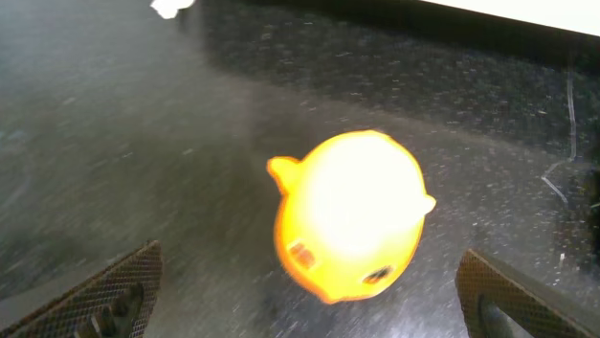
- From the camera's point of view, is the spot at pixel (x=158, y=50) more than 0.54 metres away?
- nope
- The spot at pixel (x=176, y=24) or the spot at pixel (x=543, y=135), farther from camera?
- the spot at pixel (x=176, y=24)
- Work out how far the spot at pixel (x=497, y=266) is from the camera's viewpoint. Measure in metres. No need to be exact.
- approx. 0.08 metres
- Compute the depth of the spot at pixel (x=110, y=174) in camera coordinates. Measure in metres. No need to be exact.
- approx. 0.26 metres
